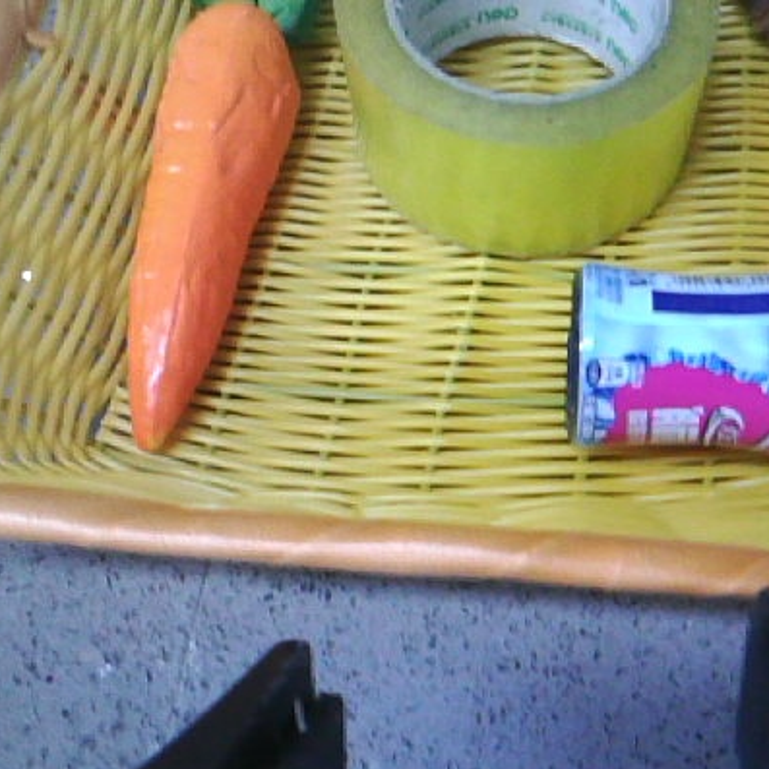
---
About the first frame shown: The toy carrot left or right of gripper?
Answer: left
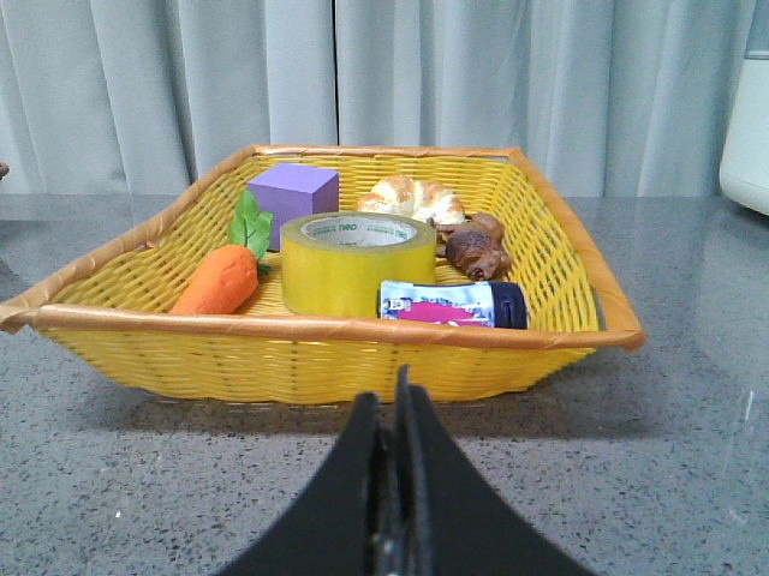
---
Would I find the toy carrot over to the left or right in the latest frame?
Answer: left
